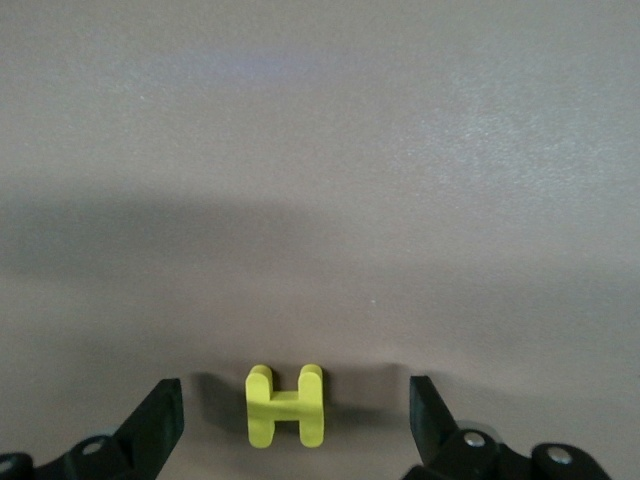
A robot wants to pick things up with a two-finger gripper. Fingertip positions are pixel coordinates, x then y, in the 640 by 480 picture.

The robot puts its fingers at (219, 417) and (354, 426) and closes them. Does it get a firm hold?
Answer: Yes

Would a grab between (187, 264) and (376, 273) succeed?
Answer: No

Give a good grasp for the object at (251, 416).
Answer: [[224, 401], [349, 400]]

